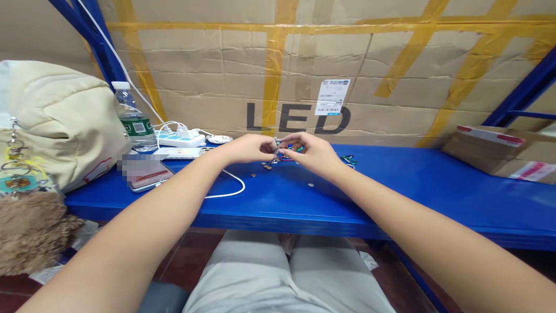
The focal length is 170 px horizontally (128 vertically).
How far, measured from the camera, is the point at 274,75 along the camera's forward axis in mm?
463

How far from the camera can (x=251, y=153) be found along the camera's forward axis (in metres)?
0.295

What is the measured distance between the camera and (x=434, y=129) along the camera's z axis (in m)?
0.607

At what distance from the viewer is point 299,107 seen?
0.529 m

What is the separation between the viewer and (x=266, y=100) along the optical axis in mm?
509

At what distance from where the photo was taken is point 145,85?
1.441 feet

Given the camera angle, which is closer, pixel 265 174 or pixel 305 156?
pixel 305 156

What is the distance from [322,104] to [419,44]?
0.842 ft

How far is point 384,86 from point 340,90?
114 mm

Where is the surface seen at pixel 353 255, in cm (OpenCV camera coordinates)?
(19.3, 34.1, 47.4)

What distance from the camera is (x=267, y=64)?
1.447ft

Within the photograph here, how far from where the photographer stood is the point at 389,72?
0.477 metres

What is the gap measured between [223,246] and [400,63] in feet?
2.539

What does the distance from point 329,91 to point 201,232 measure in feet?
3.468

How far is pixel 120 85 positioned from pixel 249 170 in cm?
39.1

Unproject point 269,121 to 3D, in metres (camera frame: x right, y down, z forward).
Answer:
(-0.030, -0.154, 0.554)

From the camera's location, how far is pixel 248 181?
332 millimetres

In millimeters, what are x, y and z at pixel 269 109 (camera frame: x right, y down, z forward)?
(-30, -197, 528)

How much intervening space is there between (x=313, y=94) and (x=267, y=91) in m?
0.135
